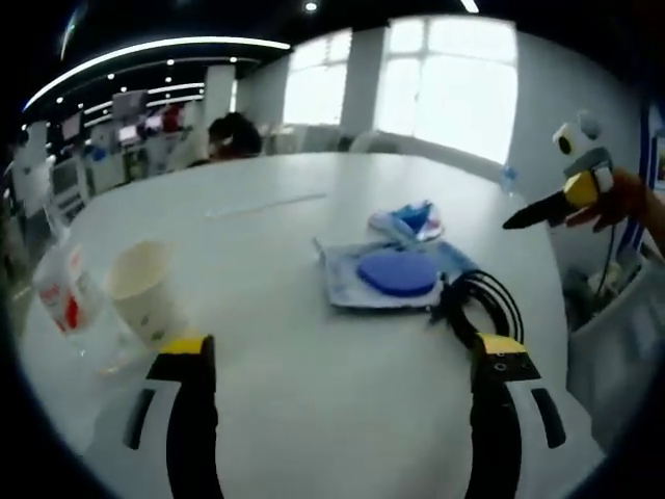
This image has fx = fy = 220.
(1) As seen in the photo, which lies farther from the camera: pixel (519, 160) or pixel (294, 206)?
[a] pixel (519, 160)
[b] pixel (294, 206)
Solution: a
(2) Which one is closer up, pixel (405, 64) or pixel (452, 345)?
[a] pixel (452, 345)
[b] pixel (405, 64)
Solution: a
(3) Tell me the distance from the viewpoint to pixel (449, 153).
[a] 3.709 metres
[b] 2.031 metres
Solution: b
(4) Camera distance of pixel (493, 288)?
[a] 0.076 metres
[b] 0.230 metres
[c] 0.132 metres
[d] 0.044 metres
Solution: b
